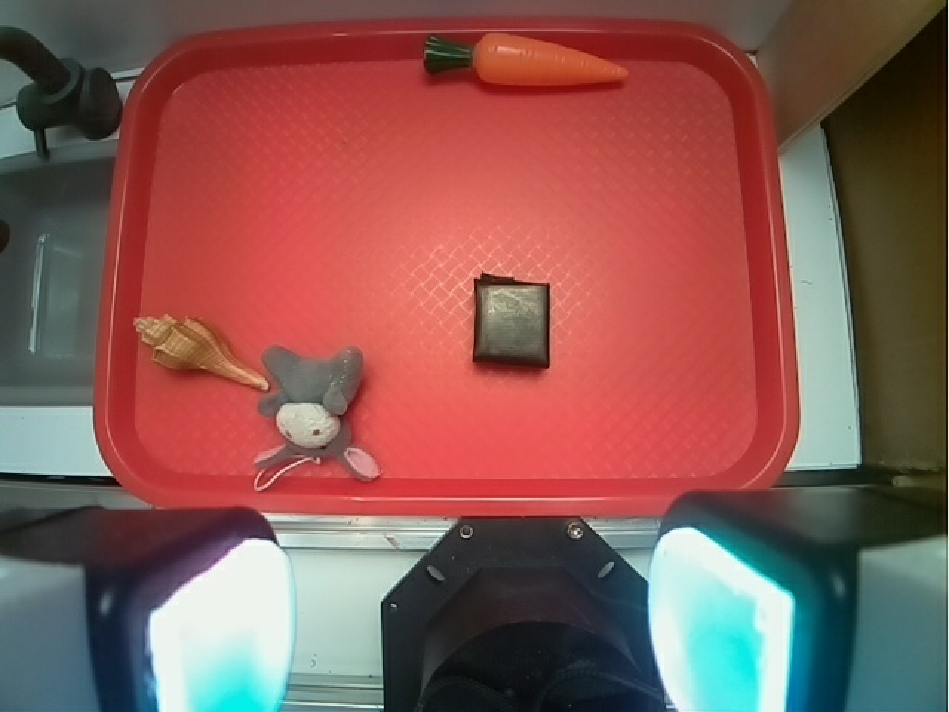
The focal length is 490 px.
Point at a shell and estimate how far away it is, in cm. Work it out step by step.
Pixel: (193, 344)
Edges: (197, 369), (207, 328)
Size in pixels = √((207 − 197)² + (369 − 328)²) = 42 px
Actual size ≈ 2.6 cm
Depth = focal length × actual size / size in pixels = 490 × 2.6 / 42 = 30.3 cm
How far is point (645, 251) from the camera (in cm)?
30.1
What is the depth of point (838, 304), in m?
0.297
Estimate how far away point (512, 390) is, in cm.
29.6
